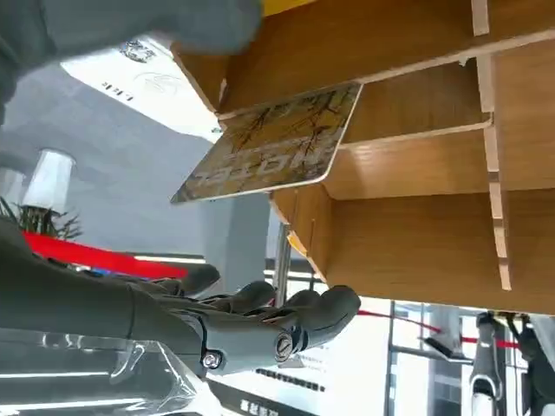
closer one (pixel (359,165), pixel (416,96)): pixel (416,96)
lens-to-pixel (31,224) distance: 254.5 centimeters
Distance (pixel (450,263), pixel (421,82)): 10.3 centimeters
